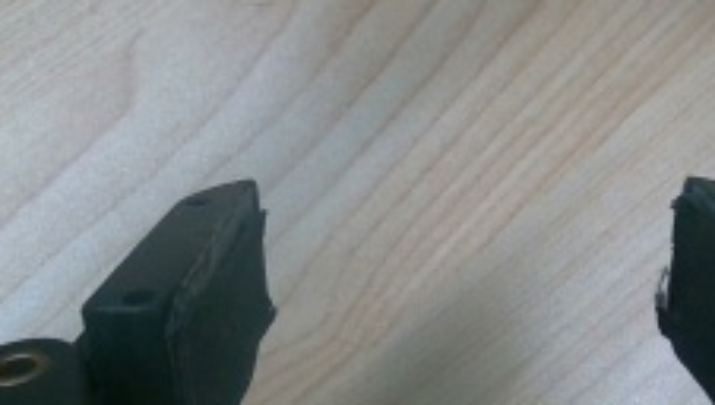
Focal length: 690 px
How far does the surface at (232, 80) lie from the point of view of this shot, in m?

0.155 m from the camera.

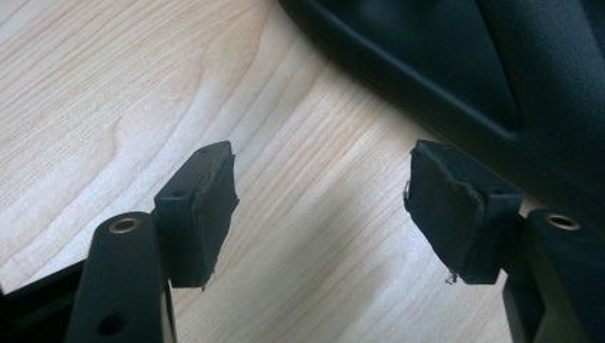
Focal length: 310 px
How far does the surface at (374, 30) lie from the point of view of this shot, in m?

0.131 m from the camera.

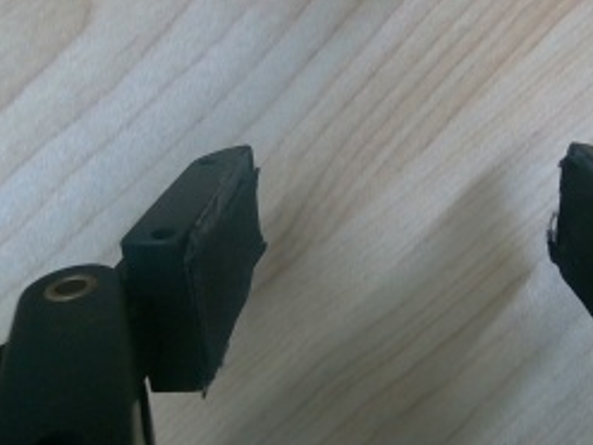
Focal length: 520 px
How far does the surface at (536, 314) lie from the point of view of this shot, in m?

0.109 m from the camera.

